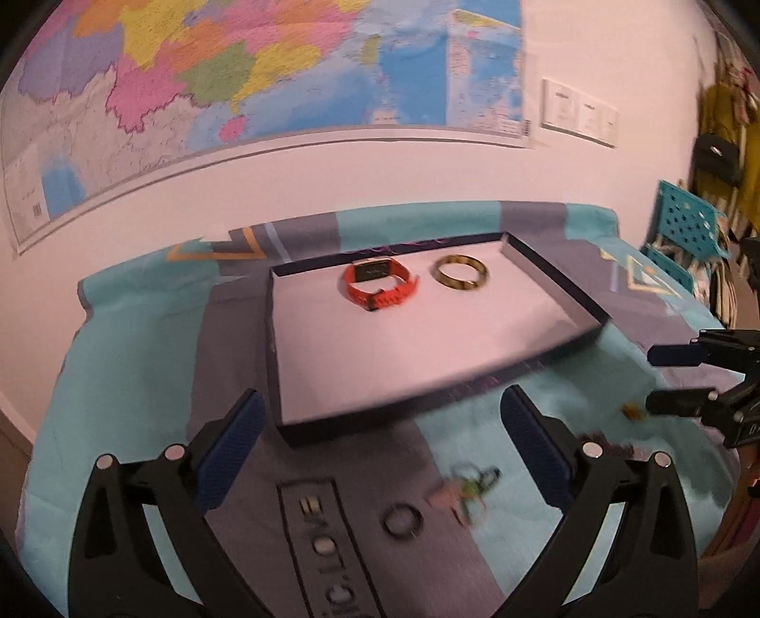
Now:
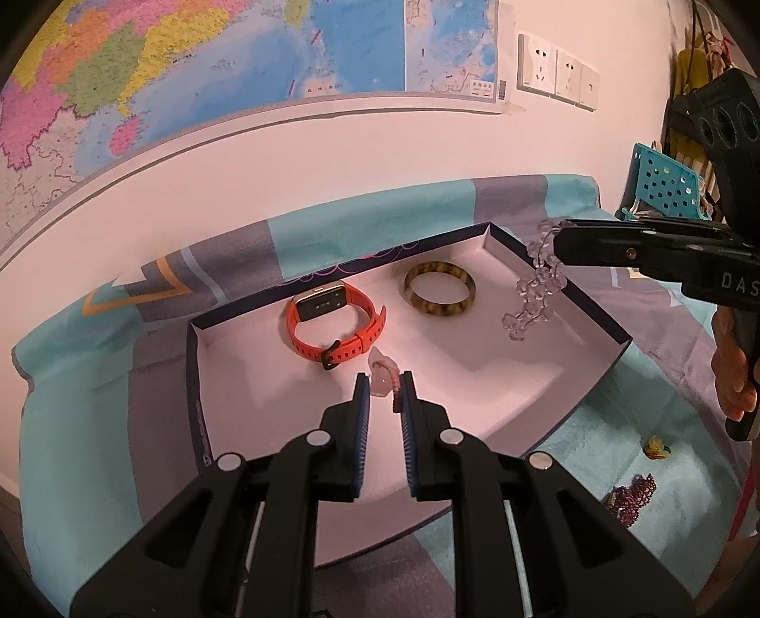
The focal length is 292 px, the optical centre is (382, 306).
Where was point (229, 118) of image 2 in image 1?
[316, 131]
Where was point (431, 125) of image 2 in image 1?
[467, 154]
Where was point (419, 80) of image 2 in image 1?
[458, 118]
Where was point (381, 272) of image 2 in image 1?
[418, 256]
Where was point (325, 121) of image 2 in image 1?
[386, 143]
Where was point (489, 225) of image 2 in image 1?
[507, 233]
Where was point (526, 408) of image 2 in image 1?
[515, 355]
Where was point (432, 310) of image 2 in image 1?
[453, 285]
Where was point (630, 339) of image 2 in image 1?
[609, 318]
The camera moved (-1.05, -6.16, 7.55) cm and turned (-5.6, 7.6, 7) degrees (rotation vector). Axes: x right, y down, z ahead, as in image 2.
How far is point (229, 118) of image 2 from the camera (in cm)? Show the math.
Match in image 1: (316, 131)
Lens distortion: too large to triangulate
Depth by eye ≈ 19.2 cm
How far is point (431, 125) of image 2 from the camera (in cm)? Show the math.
Match in image 1: (467, 154)
Lens distortion: too large to triangulate
Depth by eye ≈ 28.3 cm
